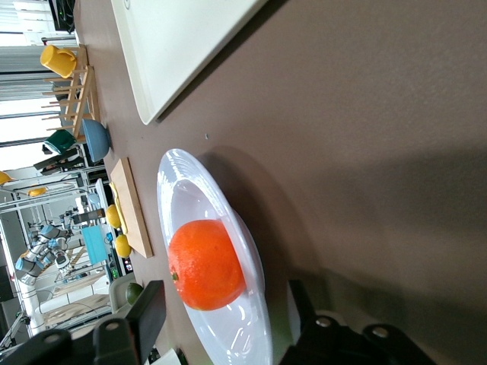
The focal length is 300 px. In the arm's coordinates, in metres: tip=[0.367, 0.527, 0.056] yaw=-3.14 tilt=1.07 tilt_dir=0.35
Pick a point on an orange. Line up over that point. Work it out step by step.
Orange: pixel (205, 269)
Spot straight below the gripper: (258, 277)
Error right in the image ≈ -0.049 m
Error up in the image ≈ -0.025 m (measured parallel to the ground, though from here the point appears above the landing spot)
Image right, in the arm's axes = (cos(yaw), sin(yaw)) = (cos(-3.14), sin(-3.14)) = (-1.000, -0.002)
Image up, in the arm's axes = (-sin(yaw), cos(yaw)) = (0.002, -1.000)
Move = error right × image right + error up × image up = -0.049 × (-1.000, -0.002) + (-0.025) × (0.002, -1.000) = (0.049, 0.025) m
New position = tip + move = (0.367, 0.527) + (0.049, 0.025) = (0.416, 0.552) m
Distance to move = √(0.049² + 0.025²) = 0.055 m
Already lined up (within 0.02 m)? 0.055 ≥ 0.02, so no
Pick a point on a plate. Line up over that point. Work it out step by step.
Plate: pixel (233, 332)
Spot straight below the gripper: (258, 277)
Error right in the image ≈ -0.055 m
Error up in the image ≈ -0.113 m
Image right, in the arm's axes = (cos(yaw), sin(yaw)) = (cos(-3.14), sin(-3.14)) = (-1.000, -0.002)
Image up, in the arm's axes = (-sin(yaw), cos(yaw)) = (0.002, -1.000)
Move = error right × image right + error up × image up = -0.055 × (-1.000, -0.002) + (-0.113) × (0.002, -1.000) = (0.055, 0.113) m
New position = tip + move = (0.367, 0.527) + (0.055, 0.113) = (0.422, 0.640) m
Distance to move = √(0.055² + 0.113²) = 0.126 m
Already lined up (within 0.02 m)? 0.126 ≥ 0.02, so no
